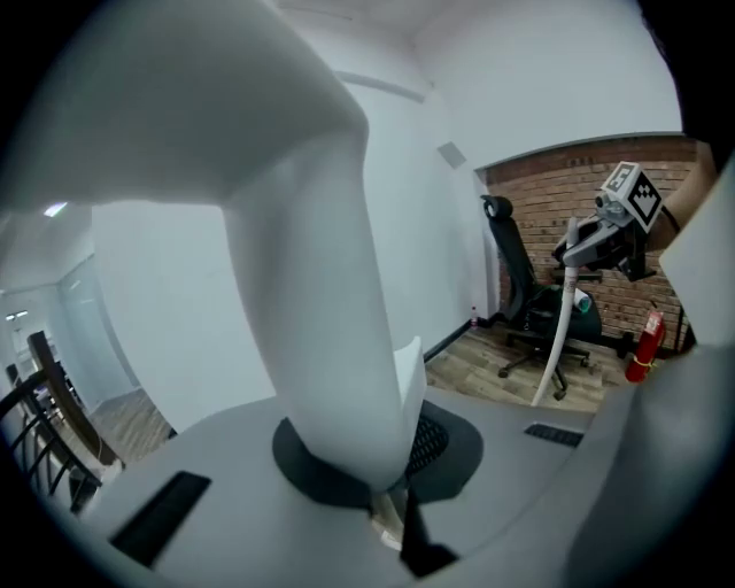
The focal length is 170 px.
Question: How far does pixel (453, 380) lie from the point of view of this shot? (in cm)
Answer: That's 102 cm.

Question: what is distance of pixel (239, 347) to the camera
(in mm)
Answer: The depth is 671 mm.

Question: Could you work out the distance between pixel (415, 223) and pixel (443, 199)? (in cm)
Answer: 38 cm or so.

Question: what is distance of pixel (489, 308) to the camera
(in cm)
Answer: 138 cm from the camera.

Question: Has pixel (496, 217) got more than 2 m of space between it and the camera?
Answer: no

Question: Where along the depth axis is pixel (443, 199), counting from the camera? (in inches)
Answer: 45 in from the camera.

